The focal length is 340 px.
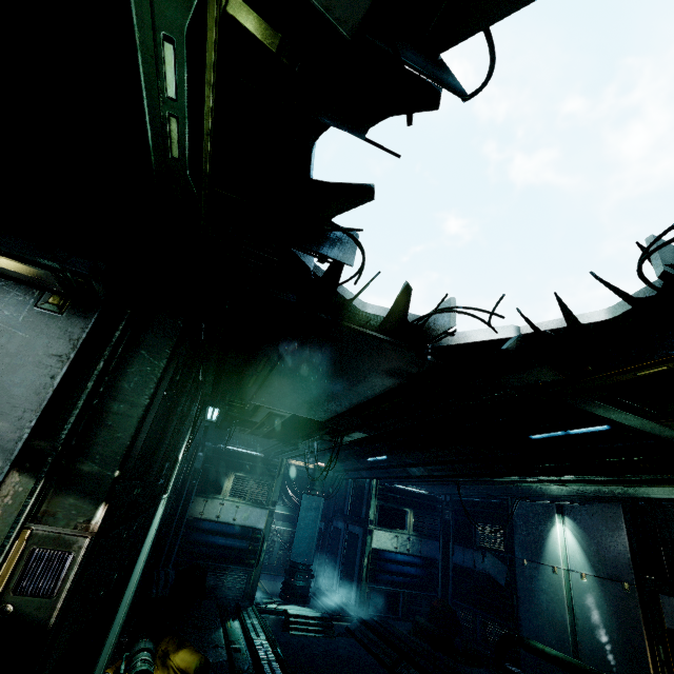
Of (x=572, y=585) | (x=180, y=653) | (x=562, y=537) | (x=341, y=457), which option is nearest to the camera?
(x=180, y=653)

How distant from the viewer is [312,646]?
9.73m

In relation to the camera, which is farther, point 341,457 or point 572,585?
point 341,457

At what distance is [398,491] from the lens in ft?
44.7

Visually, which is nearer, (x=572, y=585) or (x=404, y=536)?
(x=572, y=585)

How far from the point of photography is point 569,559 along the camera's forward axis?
9.11 m

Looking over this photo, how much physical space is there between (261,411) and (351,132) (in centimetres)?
559

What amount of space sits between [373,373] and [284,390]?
167 centimetres

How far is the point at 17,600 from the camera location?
1.50m

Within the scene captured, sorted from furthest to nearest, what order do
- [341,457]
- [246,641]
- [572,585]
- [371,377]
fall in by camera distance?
[341,457], [572,585], [246,641], [371,377]

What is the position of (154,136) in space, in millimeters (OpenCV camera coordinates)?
(-831, -913, 1533)

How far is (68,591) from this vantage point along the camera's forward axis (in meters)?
1.57

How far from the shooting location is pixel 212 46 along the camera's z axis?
46.5 inches

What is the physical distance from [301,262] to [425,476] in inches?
375

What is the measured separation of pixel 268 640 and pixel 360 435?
5.84 m

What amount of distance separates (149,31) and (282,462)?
12.6m

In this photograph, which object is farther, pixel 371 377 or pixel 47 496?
pixel 371 377

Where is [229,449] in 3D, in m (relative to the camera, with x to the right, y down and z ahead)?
(-3.80, 3.95, 11.88)

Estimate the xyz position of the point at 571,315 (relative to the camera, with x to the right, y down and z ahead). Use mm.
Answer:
(1695, -156, 2438)

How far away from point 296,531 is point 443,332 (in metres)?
13.6

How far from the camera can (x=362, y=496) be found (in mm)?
13695

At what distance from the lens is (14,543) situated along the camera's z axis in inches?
61.6

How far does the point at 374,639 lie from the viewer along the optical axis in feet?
32.6
